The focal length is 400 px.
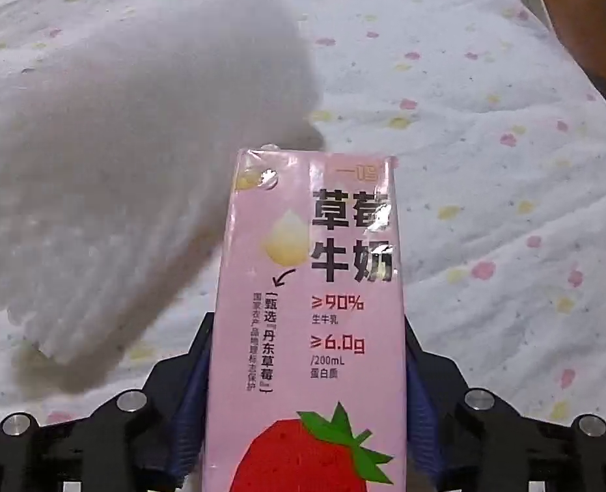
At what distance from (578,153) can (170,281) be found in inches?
8.41

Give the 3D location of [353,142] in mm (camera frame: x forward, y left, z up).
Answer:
(168, -22, 44)

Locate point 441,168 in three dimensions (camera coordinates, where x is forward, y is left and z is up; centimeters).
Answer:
(16.6, -6.1, 3.3)

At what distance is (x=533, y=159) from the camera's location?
0.174m

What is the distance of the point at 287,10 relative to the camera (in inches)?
8.18

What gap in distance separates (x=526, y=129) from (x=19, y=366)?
0.257m

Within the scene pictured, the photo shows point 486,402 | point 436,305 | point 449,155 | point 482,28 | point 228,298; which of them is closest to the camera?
point 486,402

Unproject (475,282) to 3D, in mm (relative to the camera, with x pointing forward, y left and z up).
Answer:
(145, -67, -14)

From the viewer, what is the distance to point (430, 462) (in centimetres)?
7.1

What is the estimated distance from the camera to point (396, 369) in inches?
3.59

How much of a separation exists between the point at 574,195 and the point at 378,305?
14.1cm

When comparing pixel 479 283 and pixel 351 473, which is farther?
pixel 479 283

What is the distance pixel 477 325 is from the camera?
13.7 centimetres

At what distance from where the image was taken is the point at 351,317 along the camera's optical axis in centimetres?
9.7

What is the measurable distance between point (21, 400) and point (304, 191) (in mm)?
127

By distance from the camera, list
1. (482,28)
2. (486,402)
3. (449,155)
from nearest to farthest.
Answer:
(486,402) → (449,155) → (482,28)

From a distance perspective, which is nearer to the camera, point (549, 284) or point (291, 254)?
point (291, 254)

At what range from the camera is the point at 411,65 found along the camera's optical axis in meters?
0.194

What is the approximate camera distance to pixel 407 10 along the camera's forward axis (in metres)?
0.218

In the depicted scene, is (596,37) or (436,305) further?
(596,37)

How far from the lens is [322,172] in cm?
11.4

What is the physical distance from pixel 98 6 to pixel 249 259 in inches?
8.69

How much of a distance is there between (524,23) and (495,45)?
56mm
